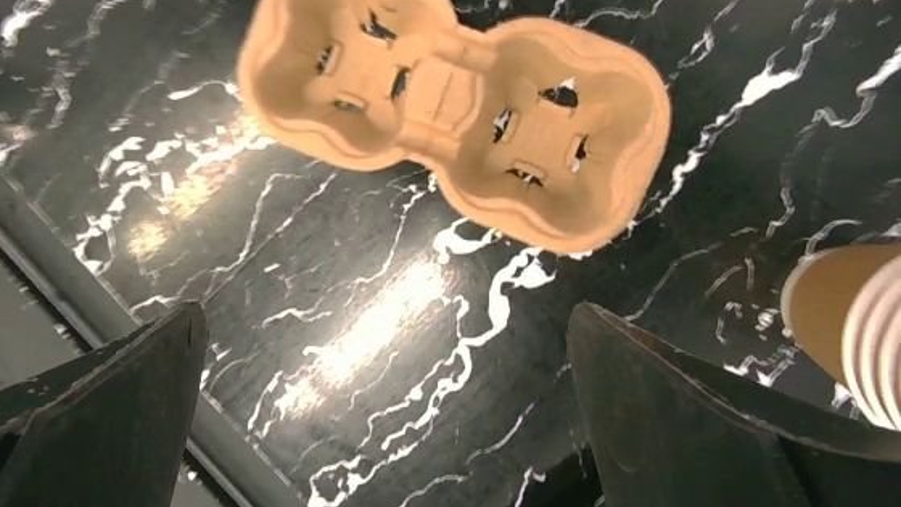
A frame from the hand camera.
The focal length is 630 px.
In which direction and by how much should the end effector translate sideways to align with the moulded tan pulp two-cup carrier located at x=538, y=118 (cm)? right 8.3
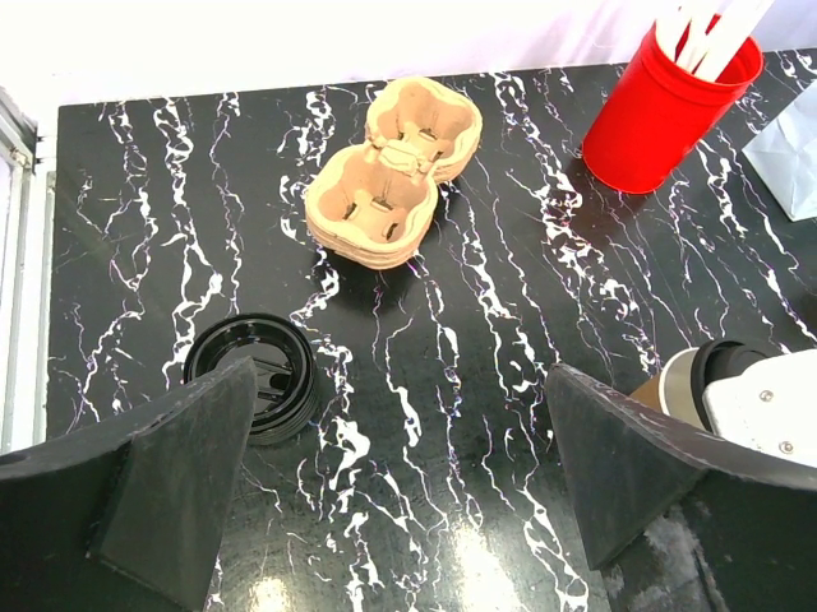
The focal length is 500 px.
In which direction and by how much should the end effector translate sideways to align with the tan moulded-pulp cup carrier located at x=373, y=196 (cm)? left 3.6
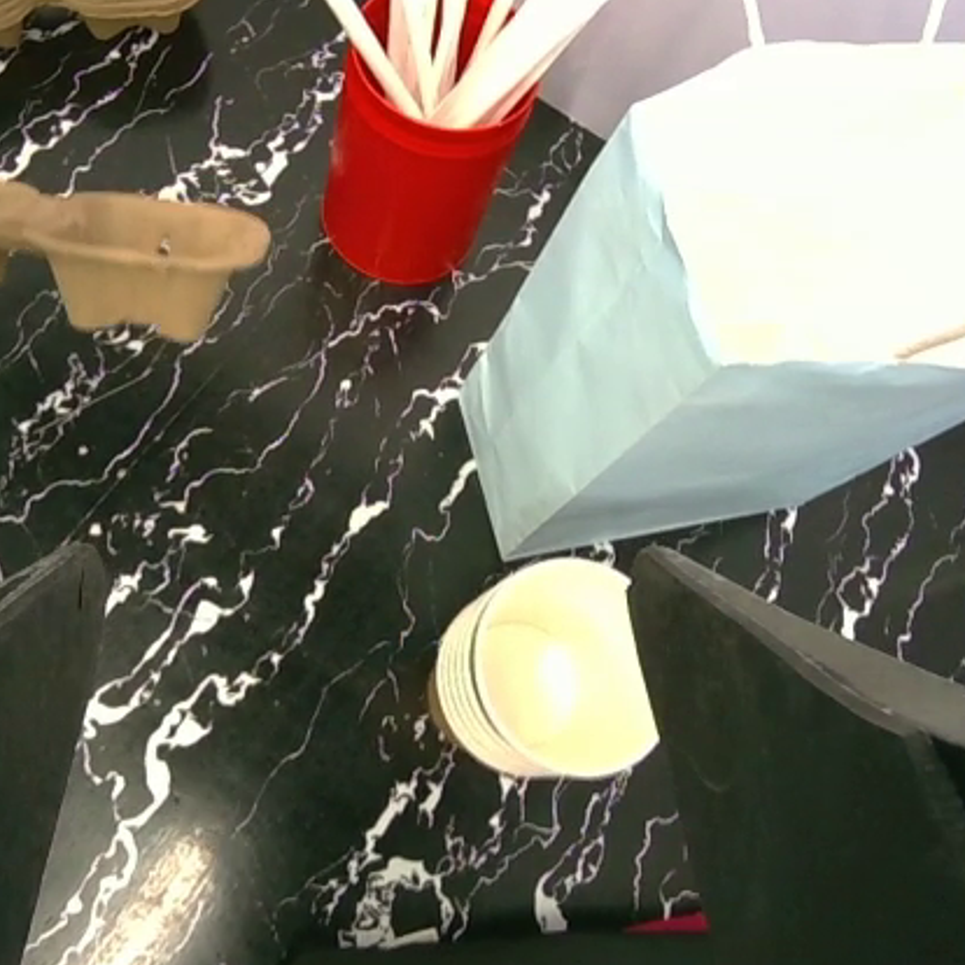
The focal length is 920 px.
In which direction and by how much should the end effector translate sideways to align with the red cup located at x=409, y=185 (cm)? right 2.2
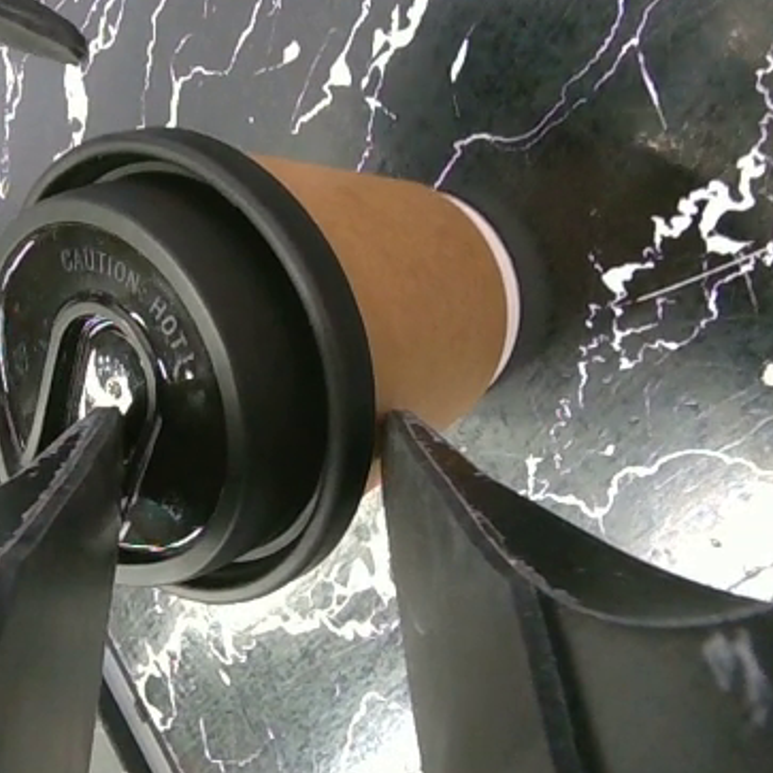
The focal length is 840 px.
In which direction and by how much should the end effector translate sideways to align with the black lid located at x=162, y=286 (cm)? left 1.4
